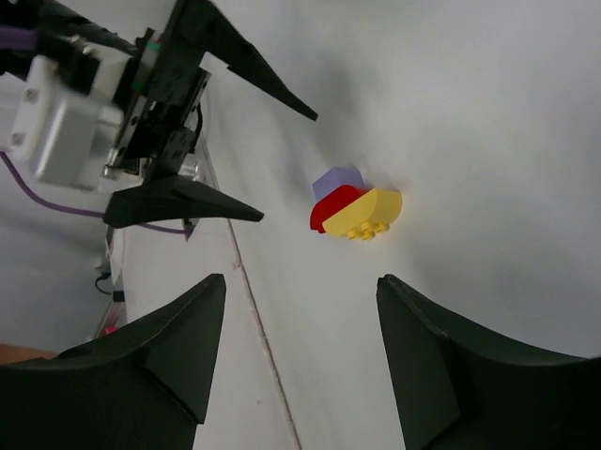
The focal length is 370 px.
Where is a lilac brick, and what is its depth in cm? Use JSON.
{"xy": [336, 177], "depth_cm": 30.9}
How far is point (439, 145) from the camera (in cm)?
26.8
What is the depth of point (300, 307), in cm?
38.0
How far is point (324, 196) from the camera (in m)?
0.320
